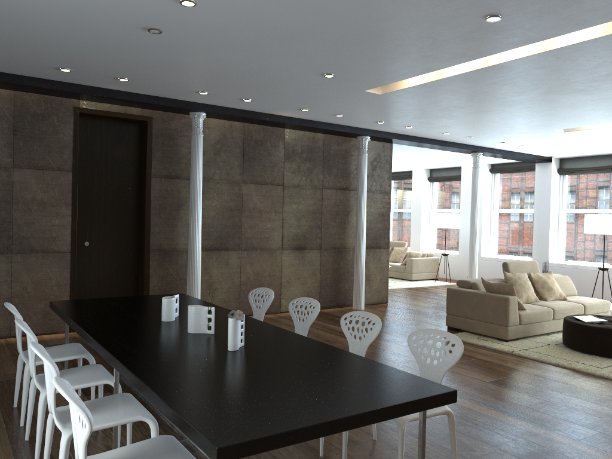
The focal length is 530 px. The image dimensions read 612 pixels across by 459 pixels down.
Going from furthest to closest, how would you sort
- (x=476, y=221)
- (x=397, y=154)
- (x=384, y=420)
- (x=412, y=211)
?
(x=412, y=211) → (x=397, y=154) → (x=476, y=221) → (x=384, y=420)

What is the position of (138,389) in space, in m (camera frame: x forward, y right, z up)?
(2.47, -0.78, -0.74)

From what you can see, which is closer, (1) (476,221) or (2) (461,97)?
(2) (461,97)

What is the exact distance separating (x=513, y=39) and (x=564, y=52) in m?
0.62

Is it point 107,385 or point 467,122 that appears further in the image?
point 467,122

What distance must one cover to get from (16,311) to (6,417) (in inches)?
32.1

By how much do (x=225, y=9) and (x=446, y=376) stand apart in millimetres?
3826

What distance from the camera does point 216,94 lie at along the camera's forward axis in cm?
653

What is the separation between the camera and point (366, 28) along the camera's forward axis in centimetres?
415

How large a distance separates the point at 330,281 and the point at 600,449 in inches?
219

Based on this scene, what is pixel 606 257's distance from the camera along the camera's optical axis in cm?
1103

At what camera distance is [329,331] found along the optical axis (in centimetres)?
706

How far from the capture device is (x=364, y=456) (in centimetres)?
336

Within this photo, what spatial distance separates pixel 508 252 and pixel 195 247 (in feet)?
28.4

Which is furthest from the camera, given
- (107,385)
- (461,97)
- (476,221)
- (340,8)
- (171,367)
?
(476,221)

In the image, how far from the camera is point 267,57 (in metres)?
4.96

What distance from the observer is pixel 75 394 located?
201 cm

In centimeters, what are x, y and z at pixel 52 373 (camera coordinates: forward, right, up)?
(269, -129, -73)

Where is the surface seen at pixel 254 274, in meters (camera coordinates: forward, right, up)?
(8.05, -0.79, -0.68)

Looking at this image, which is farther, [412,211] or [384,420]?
[412,211]

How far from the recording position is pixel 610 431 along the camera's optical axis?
389 centimetres

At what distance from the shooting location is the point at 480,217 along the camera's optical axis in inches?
521

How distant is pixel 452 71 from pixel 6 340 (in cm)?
580
